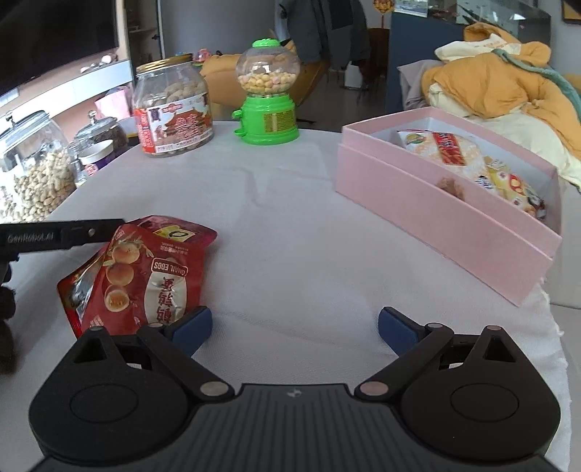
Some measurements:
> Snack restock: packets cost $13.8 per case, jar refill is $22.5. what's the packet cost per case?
$13.8 per case
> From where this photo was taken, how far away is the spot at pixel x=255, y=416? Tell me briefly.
About 4.6 cm from the camera.
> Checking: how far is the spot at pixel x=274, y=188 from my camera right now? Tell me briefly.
Approximately 26.5 cm.
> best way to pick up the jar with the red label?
Grip around the body, keep it upright
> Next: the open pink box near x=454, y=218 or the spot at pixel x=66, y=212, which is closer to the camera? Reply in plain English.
The open pink box near x=454, y=218, by the look of it.
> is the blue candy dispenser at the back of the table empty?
It's green, and it's not empty
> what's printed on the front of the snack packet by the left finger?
It has pictures of round tan pieces and some white lettering on a red background.
